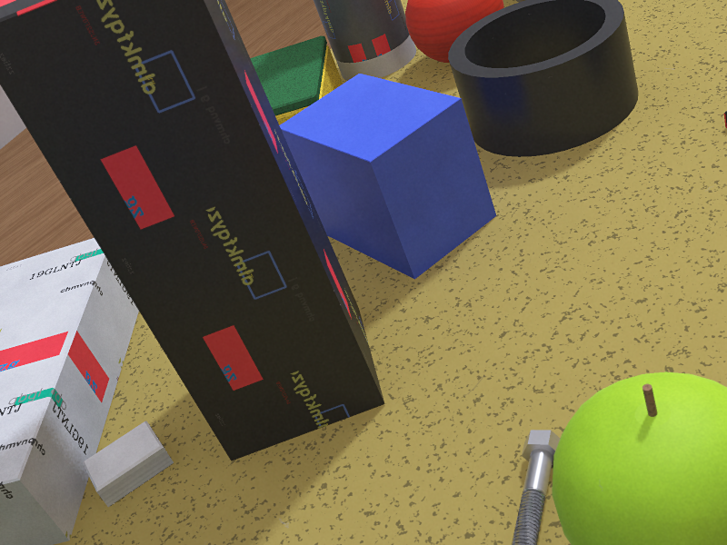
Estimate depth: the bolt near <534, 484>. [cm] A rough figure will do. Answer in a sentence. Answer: That's 31 cm.
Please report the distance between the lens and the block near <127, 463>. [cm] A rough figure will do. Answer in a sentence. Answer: Its depth is about 38 cm.
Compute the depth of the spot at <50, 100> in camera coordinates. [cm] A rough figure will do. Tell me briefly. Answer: Roughly 29 cm.
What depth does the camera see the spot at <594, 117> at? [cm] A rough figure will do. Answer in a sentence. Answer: Its depth is about 48 cm.
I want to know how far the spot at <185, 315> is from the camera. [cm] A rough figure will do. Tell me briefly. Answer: Estimated at 34 cm.
